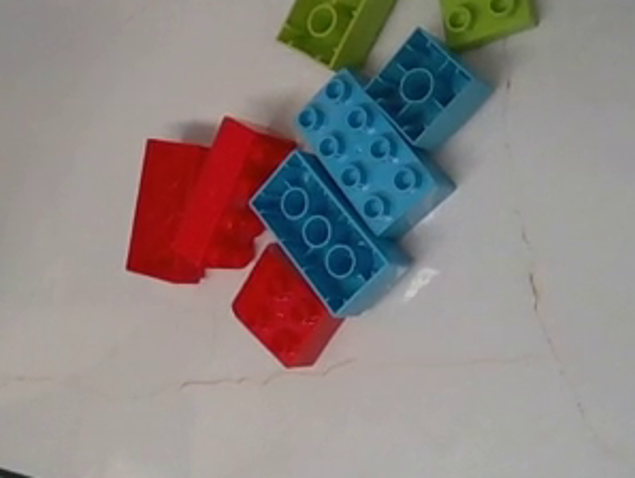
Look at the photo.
How far do you reckon the spot at (54, 122) is from the spot at (344, 466) (m)?
=> 0.248
Is the spot at (344, 466) less than 0.2 meters away from where the picture was taken?
=> no
Please verify whether the lens is less than 0.78 meters from the spot at (440, 438).
=> yes
Which is the closer of the two, the spot at (169, 169) or the spot at (54, 122)?
=> spot at (169, 169)
